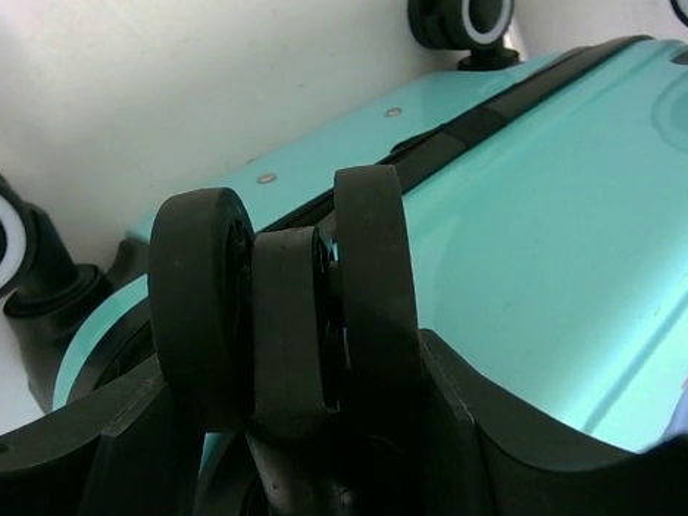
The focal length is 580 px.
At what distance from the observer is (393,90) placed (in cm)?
38.2

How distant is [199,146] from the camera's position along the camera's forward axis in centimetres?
30.0

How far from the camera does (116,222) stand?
27.9cm

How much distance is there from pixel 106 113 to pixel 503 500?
25.3cm

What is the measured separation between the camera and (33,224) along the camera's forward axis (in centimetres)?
21.7

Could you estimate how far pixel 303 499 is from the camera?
12.3cm

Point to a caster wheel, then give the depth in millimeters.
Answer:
[282, 307], 116 millimeters

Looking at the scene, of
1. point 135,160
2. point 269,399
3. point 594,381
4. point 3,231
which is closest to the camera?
point 269,399

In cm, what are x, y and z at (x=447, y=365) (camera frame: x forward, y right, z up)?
(11.4, 2.0, -2.1)

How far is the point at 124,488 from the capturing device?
83 mm

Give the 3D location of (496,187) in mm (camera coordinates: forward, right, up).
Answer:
(220, 58, 27)

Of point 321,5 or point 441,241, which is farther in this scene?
point 321,5

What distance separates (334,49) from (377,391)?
275 millimetres

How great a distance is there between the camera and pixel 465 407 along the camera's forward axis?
92 mm

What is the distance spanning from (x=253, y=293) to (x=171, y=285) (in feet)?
0.056

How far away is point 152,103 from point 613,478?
0.275 meters

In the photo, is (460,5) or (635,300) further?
(460,5)

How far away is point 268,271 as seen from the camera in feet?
0.394
